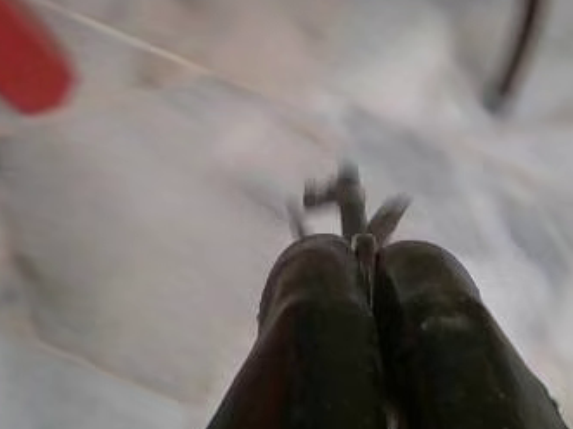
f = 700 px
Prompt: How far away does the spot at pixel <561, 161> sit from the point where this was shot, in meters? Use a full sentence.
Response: Measured from the camera, the spot at pixel <561, 161> is 0.695 m away.

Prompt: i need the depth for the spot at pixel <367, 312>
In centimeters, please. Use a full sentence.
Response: The spot at pixel <367, 312> lies at roughly 7.3 cm from the camera.

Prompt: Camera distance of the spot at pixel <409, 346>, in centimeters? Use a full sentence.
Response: The estimated depth of the spot at pixel <409, 346> from the camera is 6.8 cm.

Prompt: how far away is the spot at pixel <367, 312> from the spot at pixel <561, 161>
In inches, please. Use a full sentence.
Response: Taking depth into account, the spot at pixel <561, 161> and the spot at pixel <367, 312> are 26.8 in apart.

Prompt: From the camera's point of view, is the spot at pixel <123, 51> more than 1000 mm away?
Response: nope

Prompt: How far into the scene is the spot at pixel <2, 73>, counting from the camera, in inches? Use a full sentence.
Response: The spot at pixel <2, 73> lies at roughly 24.1 in from the camera.

